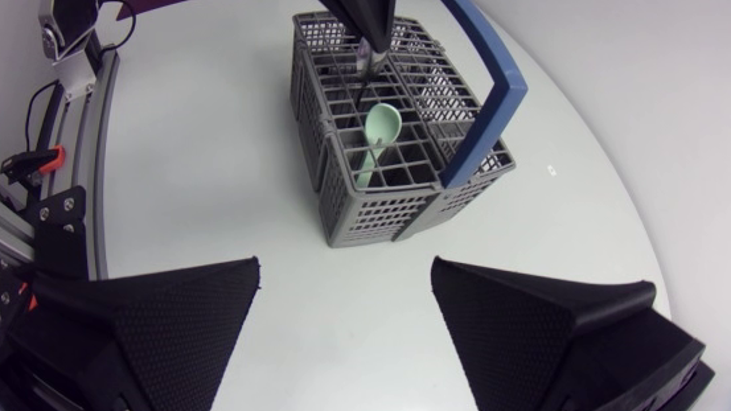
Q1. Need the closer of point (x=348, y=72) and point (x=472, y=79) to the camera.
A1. point (x=348, y=72)

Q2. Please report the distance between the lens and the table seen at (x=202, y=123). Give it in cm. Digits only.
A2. 31

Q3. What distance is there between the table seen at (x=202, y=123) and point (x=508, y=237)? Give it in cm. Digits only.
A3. 40

